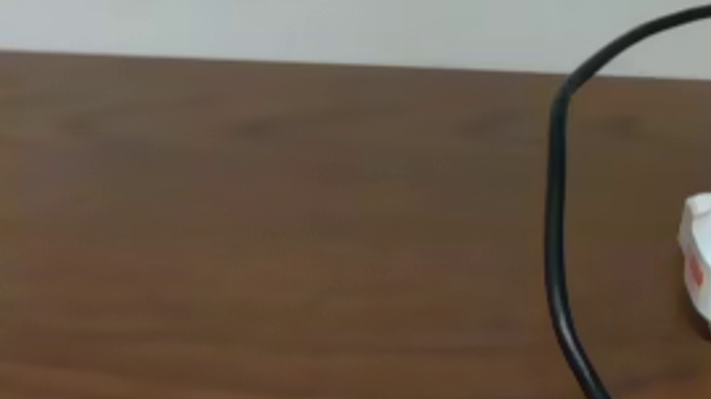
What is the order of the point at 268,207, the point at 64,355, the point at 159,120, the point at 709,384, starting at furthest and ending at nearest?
1. the point at 159,120
2. the point at 268,207
3. the point at 64,355
4. the point at 709,384

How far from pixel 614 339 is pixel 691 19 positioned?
0.301 metres

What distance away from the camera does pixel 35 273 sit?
0.434m

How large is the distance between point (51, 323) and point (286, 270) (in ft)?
0.334

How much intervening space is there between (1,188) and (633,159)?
1.165ft

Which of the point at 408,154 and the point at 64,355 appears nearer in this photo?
the point at 64,355

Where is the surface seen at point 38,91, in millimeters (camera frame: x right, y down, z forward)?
(-204, -72, 617)

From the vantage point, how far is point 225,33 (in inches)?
25.01

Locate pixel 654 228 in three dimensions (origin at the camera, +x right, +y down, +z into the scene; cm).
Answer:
(15.9, 1.5, 43.6)

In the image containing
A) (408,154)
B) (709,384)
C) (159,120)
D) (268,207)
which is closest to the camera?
(709,384)

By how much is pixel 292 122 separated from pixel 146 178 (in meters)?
0.099

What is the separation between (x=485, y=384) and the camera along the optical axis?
34.5cm

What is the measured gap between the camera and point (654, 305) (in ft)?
1.249

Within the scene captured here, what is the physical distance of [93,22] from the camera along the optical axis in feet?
2.115

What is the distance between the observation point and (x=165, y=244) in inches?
17.63

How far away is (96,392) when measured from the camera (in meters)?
0.360

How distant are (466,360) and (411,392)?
1.17 inches

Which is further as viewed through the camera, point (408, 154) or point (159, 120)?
point (159, 120)

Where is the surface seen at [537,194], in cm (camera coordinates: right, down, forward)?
(10.3, -0.3, 47.1)

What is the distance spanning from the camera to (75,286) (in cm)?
42.2

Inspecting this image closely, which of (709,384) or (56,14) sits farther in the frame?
(56,14)

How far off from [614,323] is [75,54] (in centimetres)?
45.8

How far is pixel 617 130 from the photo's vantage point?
20.92 inches
